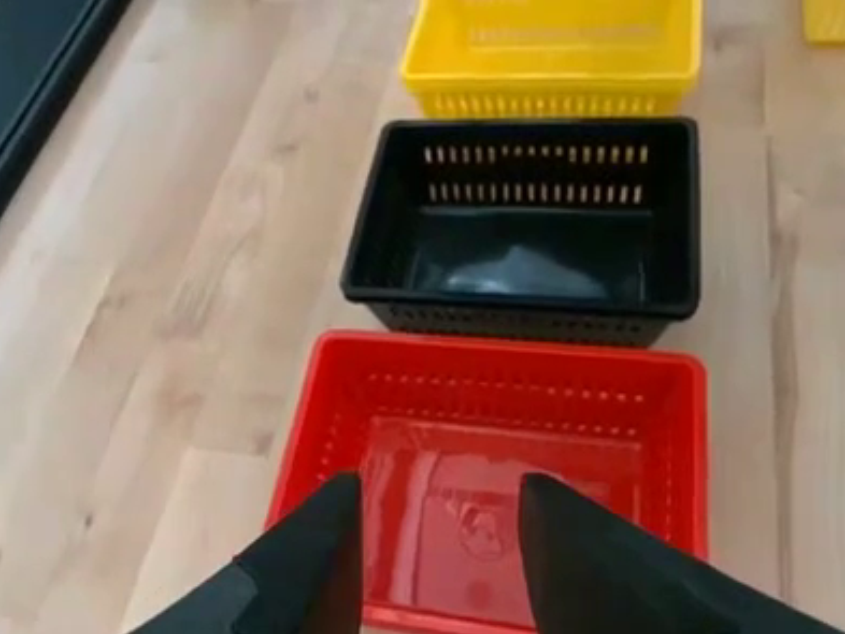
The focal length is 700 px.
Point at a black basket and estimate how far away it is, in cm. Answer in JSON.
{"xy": [527, 235], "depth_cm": 38.1}
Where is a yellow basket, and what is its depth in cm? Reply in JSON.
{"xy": [508, 54], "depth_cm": 44.5}
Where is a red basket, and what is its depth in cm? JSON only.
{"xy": [431, 413], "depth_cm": 31.8}
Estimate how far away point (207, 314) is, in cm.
40.5
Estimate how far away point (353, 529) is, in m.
0.09
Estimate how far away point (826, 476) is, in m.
0.29
